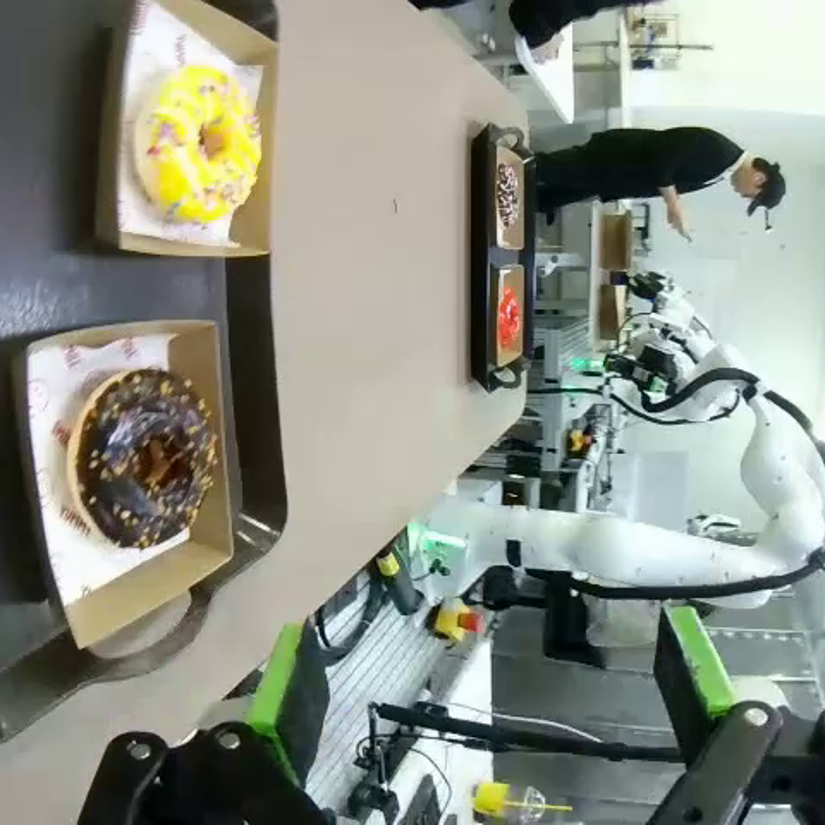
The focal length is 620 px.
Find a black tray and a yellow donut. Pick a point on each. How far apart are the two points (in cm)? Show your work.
Black tray: at (488, 256), depth ~ 83.8 cm
Yellow donut: at (198, 136), depth ~ 28.2 cm
Gap across the image ~ 16.0 cm
Depth gap = 83.8 - 28.2 = 55.6 cm
Total distance = sqrt(gap across the image**2 + depth gap**2) = sqrt(16.0**2 + 55.6**2) = 57.9 cm
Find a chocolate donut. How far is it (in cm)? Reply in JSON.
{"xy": [141, 459], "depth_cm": 27.7}
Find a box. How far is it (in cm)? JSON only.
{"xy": [164, 576], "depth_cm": 30.2}
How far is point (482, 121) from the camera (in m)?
0.87
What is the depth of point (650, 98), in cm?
384.8
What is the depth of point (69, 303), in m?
0.26
